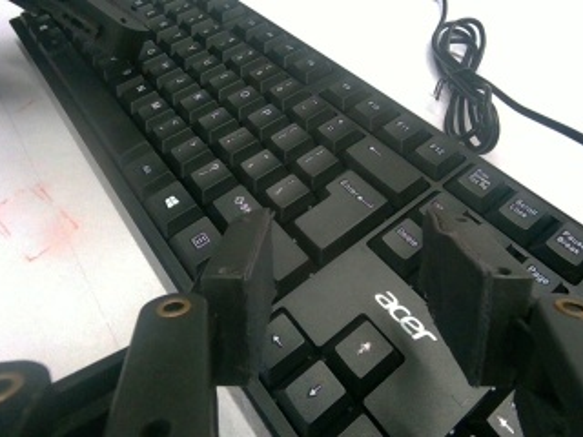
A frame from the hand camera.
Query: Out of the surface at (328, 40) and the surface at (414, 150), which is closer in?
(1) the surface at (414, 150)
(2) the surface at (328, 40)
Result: (1) the surface at (414, 150)
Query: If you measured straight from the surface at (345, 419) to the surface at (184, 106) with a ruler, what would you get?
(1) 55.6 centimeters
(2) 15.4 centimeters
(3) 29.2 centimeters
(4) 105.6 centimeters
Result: (2) 15.4 centimeters
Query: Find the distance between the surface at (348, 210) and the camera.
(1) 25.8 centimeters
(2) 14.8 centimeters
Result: (2) 14.8 centimeters
